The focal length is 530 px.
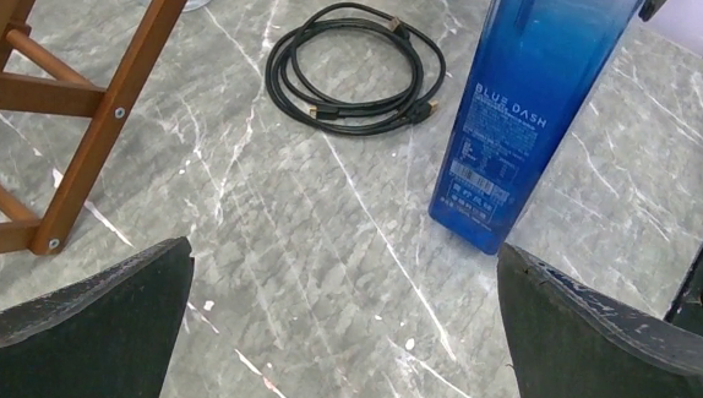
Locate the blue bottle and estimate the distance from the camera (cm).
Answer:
[533, 78], 25.9 cm

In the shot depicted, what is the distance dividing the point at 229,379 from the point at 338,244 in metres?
0.12

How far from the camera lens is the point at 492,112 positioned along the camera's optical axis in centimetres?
28.8

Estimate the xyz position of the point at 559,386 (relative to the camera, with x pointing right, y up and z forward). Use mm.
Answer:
(41, -37, 103)

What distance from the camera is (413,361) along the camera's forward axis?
36.2cm

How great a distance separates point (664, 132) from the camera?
1.714 feet

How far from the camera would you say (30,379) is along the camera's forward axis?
0.259 feet

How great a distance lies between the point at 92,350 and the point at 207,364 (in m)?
0.27

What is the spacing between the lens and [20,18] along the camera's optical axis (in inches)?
14.98

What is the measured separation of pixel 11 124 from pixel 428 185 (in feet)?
1.16

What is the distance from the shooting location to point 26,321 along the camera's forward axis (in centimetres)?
8.8

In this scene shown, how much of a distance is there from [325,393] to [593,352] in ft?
0.93

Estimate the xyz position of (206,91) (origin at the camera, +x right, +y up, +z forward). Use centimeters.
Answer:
(-13.4, 10.0, 49.0)

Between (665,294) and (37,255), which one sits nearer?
(37,255)

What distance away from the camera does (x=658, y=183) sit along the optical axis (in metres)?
0.48

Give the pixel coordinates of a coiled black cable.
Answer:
(355, 66)

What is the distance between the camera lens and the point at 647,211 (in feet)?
1.51

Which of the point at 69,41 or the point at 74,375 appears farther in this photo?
the point at 69,41

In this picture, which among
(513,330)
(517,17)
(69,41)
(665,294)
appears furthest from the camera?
(69,41)
